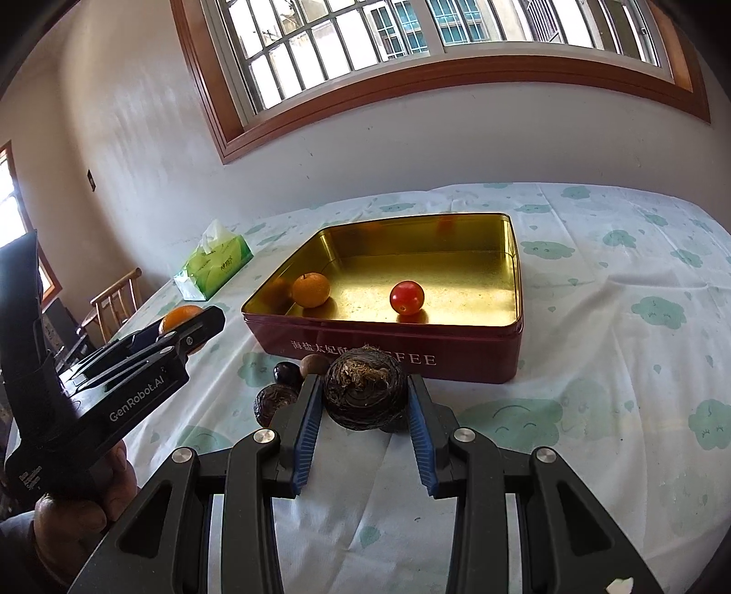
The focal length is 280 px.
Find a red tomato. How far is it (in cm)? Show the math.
Location: (407, 295)
Endpoints: (389, 298), (424, 298)
Size in the image = 424 − 389 = 35 px
True size ≈ 3.0 cm
Distance from the camera = focal length × true size ÷ size in the image = 280 × 3.0 ÷ 35 = 24.0 cm
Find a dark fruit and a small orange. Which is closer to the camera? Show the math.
Dark fruit: at (364, 382), depth ≈ 10.9 cm
Small orange: at (310, 289), depth ≈ 28.8 cm
Comparison: 10.9 < 28.8
Closer: dark fruit
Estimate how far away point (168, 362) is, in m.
0.105
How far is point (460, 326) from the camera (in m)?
0.154
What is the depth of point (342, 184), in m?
0.733
